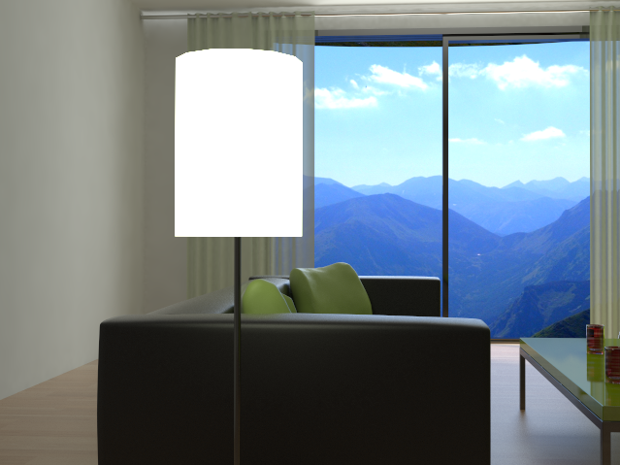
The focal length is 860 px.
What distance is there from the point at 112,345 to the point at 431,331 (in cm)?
82

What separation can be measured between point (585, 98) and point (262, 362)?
11255mm

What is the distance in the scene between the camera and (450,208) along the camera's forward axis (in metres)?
12.9

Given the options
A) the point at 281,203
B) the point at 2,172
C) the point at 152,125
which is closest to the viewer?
the point at 281,203

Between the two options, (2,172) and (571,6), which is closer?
(2,172)

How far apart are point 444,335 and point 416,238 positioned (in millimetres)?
10852

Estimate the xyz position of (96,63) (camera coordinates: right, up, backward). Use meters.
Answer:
(-1.45, 1.15, -5.86)

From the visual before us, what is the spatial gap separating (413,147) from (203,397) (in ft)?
36.2

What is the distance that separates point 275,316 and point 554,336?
36.1 feet

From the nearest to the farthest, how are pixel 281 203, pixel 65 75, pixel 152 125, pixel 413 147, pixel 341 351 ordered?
pixel 281 203 → pixel 341 351 → pixel 65 75 → pixel 152 125 → pixel 413 147

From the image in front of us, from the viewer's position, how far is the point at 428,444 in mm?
2150

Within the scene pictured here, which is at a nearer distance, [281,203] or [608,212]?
[281,203]

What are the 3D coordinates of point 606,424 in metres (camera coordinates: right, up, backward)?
(0.88, -0.57, -2.52)

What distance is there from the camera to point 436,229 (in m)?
12.9

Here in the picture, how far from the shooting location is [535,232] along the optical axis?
1265cm

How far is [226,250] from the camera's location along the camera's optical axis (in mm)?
6815

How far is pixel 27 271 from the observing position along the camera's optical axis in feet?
15.7

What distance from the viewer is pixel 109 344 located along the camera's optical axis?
224cm

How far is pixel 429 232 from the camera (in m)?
12.9

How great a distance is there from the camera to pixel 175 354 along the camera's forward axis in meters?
2.22

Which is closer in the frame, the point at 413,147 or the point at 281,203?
the point at 281,203

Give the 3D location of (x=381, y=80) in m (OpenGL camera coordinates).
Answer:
(1.09, 2.30, -12.95)

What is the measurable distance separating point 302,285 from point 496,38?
3.47m
